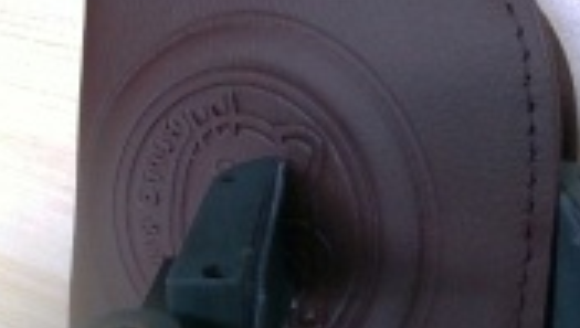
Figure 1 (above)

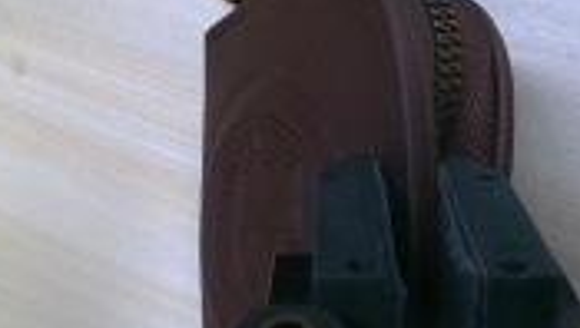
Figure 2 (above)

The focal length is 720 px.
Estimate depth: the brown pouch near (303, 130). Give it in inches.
5.2 inches
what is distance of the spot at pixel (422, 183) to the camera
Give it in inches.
3.9 inches
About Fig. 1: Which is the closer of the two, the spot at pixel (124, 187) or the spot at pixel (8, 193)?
The spot at pixel (124, 187)
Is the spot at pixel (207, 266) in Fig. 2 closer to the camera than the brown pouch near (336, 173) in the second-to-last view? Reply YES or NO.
NO
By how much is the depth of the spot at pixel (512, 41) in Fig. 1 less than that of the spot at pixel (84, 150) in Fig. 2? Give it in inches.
4.5 inches
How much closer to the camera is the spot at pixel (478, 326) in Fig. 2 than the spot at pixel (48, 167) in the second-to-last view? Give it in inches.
3.6 inches
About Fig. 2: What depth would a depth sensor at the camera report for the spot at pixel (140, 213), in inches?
7.9 inches
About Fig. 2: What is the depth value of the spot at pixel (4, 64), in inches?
8.6 inches
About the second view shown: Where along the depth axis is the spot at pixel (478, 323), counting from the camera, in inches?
3.0 inches
